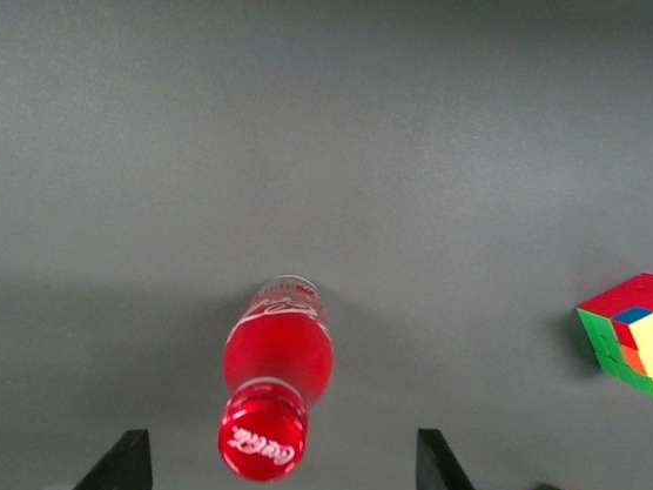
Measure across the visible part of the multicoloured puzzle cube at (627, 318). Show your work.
True size ~ 7.2 cm
Edge pixels: (627, 281), (627, 383)
Size in the image = 383 - 281 = 102 px
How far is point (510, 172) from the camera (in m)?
0.313
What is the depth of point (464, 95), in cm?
30.4
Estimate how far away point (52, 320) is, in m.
0.318
